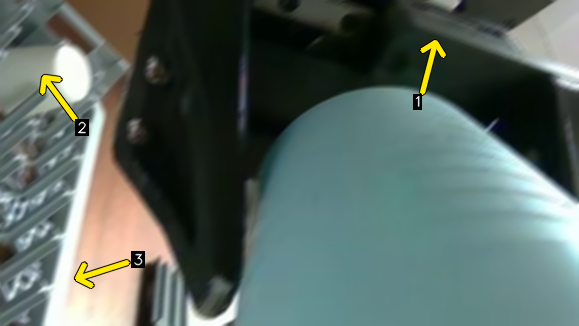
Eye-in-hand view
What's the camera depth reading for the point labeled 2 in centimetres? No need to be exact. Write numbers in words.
fifty-two centimetres
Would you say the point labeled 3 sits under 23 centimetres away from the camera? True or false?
false
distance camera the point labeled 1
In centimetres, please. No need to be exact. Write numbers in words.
sixteen centimetres
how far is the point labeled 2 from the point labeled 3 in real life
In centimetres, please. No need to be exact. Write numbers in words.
twenty-one centimetres
